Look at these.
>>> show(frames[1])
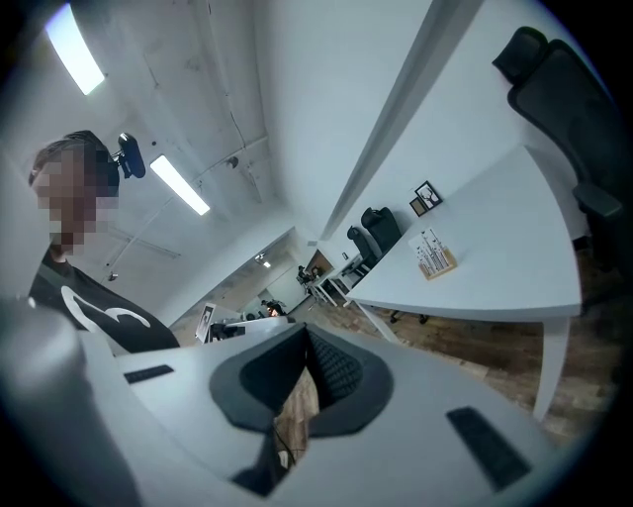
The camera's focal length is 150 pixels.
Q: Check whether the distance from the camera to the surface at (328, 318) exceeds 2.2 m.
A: yes
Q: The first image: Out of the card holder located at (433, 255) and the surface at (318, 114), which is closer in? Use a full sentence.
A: Of the two, the card holder located at (433, 255) and the surface at (318, 114), the one nearest the camera is the card holder located at (433, 255).
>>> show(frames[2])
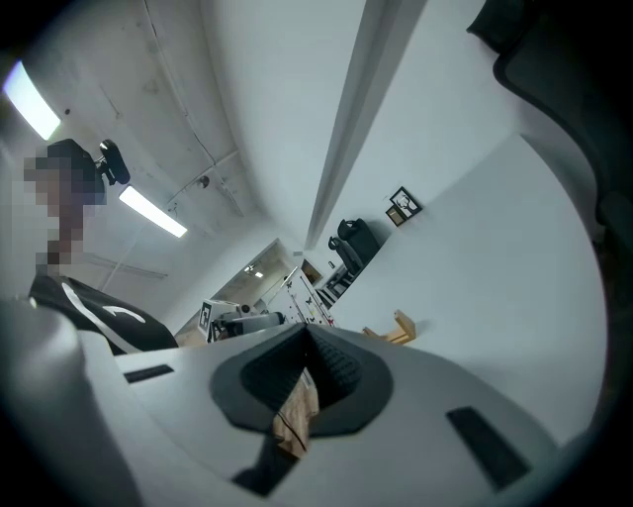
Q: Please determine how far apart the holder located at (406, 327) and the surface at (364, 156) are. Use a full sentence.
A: The real-world distance between the holder located at (406, 327) and the surface at (364, 156) is approximately 1.00 m.
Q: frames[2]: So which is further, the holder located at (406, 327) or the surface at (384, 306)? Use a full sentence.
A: Checking the holder located at (406, 327) against the surface at (384, 306), the farther from the camera turns out to be the surface at (384, 306).
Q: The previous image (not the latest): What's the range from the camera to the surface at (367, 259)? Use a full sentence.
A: Measured from the camera, the surface at (367, 259) is 1.83 m away.
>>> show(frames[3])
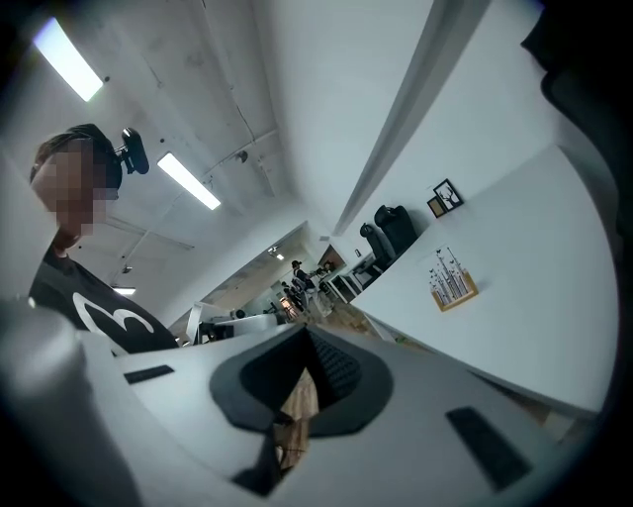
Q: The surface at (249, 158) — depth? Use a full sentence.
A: The surface at (249, 158) sits 2.11 m from the camera.
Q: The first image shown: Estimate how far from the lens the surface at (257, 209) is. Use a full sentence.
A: The distance from the camera to the surface at (257, 209) is 3.23 m.
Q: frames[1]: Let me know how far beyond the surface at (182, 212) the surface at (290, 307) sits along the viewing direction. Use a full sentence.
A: The camera's distance to the surface at (290, 307) is greater than its distance to the surface at (182, 212) by 2.38 m.
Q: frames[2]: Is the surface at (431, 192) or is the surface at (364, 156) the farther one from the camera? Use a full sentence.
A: Of the surface at (431, 192) and the surface at (364, 156), the more remote from the camera is the surface at (364, 156).
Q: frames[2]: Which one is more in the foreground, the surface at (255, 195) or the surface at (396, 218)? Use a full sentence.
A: Of the surface at (255, 195) and the surface at (396, 218), the shallower in depth is the surface at (396, 218).
